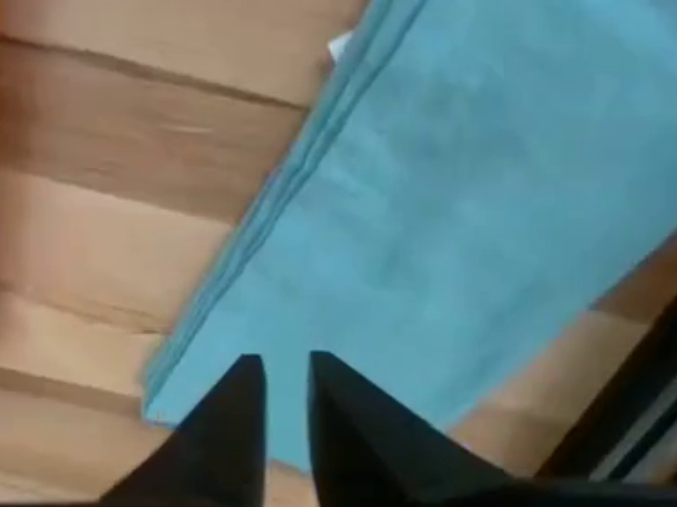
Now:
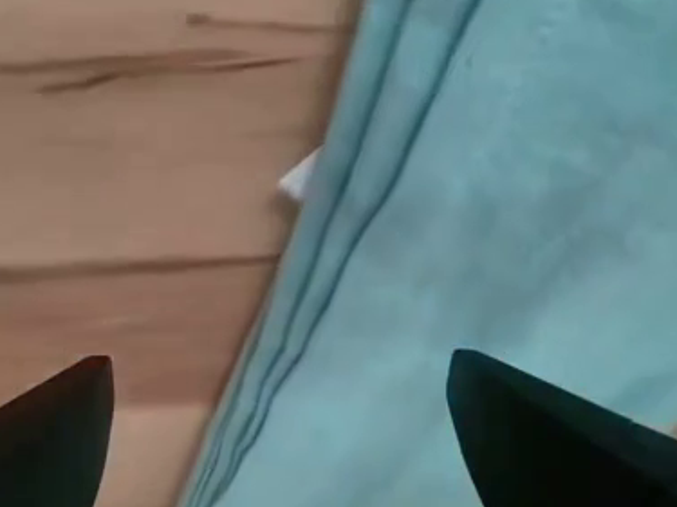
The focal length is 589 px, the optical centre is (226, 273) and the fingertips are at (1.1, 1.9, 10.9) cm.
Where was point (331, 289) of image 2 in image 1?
[341, 124]
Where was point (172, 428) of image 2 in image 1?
[204, 235]
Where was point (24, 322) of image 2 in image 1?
[135, 111]
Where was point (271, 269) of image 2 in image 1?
[303, 117]
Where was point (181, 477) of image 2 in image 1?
[193, 287]
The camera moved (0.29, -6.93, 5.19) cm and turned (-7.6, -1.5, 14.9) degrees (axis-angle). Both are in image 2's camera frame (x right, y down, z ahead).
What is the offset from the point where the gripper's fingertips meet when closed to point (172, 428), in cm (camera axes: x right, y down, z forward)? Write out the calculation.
Same point in image 1: (204, 235)
Lens distortion: small
Corrected for the turn = (204, 235) rotated by (7.6, 1.5, -14.9) degrees = (200, 161)
Disparity in y = 161 - 428 = -267 px
Pixels from centre = 161 - 273 = -112 px
Depth = (focal length · move down - pixels from centre · move ahead) / disparity = (589 · (-6.93) - (-112) · 5.19) / (-267) = (-4081.77 - (-581.28)) / (-267) = -3500.49 / (-267) = 13.1 cm
Right of the camera = (x - centre x) · depth / focal length = (172 - 226) · 13.1 / 589 = -1.2 cm
Down from the camera = (y - centre y) · depth / focal length = (428 - 273) · 13.1 / 589 = 3.4 cm
From the fingertips = (right, down, depth) - fingertips = (-1.2, 3.4, 13.1) - (1.1, 1.9, 10.9) = (-2.3, 1.5, 2.2) cm
Between the fingers? no
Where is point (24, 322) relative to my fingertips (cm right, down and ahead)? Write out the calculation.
Same point in image 1: (135, 111)
Lens distortion: small
Corrected for the turn = (135, 111) rotated by (7.6, 1.5, -14.9) degrees = (97, 54)
Disparity in y = 54 - 322 = -268 px
Pixels from centre = 54 - 273 = -219 px
Depth = (focal length · move down - pixels from centre · move ahead) / disparity = (589 · (-6.93) - (-219) · 5.19) / (-268) = (-4081.77 - (-1136.61)) / (-268) = -2945.16 / (-268) = 11.0 cm
Right of the camera = (x - centre x) · depth / focal length = (24 - 226) · 11.0 / 589 = -3.8 cm
Down from the camera = (y - centre y) · depth / focal length = (322 - 273) · 11.0 / 589 = 0.9 cm
From the fingertips = (right, down, depth) - fingertips = (-3.8, 0.9, 11.0) - (1.1, 1.9, 10.9) = (-4.9, -1.0, 0.1) cm
Between the fingers? maybe
